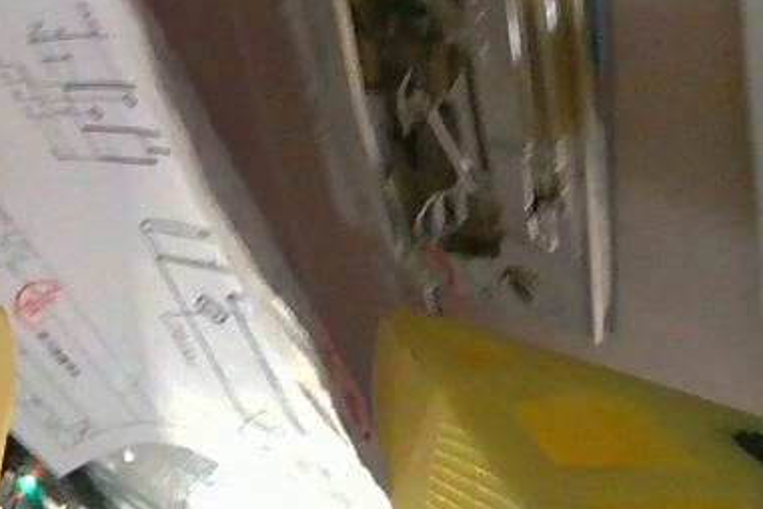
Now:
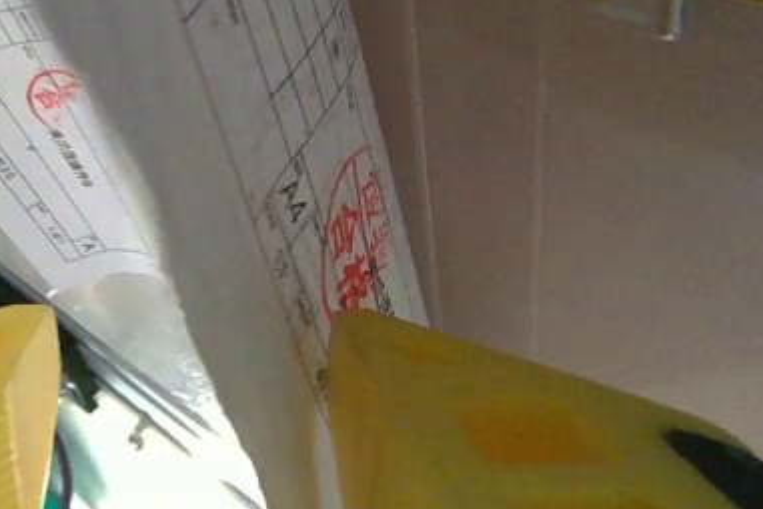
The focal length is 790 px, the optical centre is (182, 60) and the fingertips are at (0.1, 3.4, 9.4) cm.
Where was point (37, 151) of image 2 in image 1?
[28, 353]
